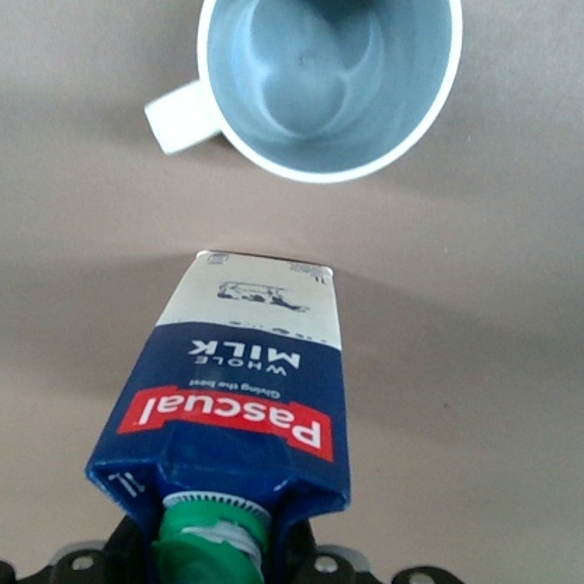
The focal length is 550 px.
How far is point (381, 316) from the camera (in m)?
0.311
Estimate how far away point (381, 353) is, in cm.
32.2
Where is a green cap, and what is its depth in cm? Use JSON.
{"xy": [214, 581], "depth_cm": 12.3}
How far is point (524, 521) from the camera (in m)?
0.377
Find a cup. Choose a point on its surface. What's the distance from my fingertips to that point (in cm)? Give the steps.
Where the fingertips would meet: pixel (220, 540), depth ≈ 16.4 cm
Cup: pixel (323, 83), depth ≈ 25.8 cm
Ahead = object depth − fingertip depth = 25.8 − 16.4 = 9.4 cm
Right of the fingertips ≈ 4.3 cm
Down from the fingertips ≈ -18.2 cm
Straight-line distance = √(ahead² + right² + down²) = √(9.4² + 4.3² + (-18.2)²) = 20.9 cm
